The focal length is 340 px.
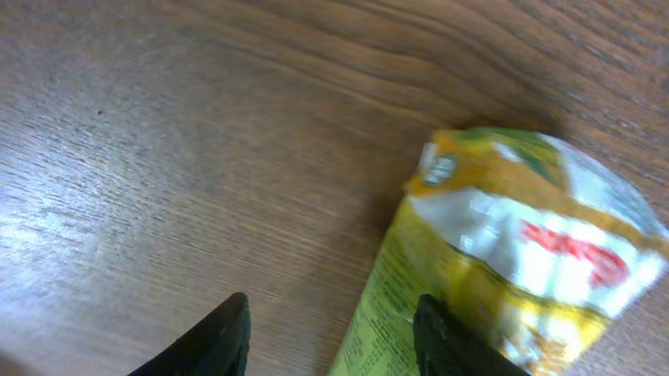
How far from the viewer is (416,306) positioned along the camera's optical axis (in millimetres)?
94

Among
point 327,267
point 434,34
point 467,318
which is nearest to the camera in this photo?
point 467,318

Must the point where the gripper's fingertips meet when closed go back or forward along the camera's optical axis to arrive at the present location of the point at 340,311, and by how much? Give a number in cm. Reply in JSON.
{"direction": "forward", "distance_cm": 3.9}

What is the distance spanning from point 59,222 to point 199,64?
8.6 cm

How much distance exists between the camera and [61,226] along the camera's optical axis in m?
0.132

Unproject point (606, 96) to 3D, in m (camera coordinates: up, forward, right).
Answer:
(0.028, 0.103, 0.084)

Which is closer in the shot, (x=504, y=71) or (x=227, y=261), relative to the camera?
(x=504, y=71)

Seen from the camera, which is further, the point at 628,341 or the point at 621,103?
the point at 628,341

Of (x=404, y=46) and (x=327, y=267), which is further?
(x=327, y=267)

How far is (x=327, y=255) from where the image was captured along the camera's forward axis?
126 mm

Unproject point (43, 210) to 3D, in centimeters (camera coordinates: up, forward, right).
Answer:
(-0.9, 13.0, -11.2)

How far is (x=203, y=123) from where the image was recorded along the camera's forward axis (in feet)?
0.376

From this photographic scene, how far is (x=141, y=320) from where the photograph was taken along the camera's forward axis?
14.3 cm

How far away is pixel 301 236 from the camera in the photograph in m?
0.125

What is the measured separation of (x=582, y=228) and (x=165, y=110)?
127 mm

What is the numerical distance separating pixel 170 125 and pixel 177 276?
0.060 meters

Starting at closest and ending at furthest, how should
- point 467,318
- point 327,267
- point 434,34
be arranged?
1. point 467,318
2. point 434,34
3. point 327,267

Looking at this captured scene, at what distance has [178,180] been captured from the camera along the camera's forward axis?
0.122 m

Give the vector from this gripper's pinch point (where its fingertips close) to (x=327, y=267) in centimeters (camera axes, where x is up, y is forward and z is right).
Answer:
(0.4, 3.3, -0.1)

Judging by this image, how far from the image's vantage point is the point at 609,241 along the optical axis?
83mm

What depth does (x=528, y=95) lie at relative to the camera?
104mm

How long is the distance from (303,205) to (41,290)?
0.397ft

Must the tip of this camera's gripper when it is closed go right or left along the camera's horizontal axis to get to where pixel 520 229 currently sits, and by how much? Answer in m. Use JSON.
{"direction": "right", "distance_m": 0.044}

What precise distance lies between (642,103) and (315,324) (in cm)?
13.4

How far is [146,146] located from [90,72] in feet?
0.097

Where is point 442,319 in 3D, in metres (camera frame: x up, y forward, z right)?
(-0.030, 0.076, 0.025)

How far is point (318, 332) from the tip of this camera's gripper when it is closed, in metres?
0.049
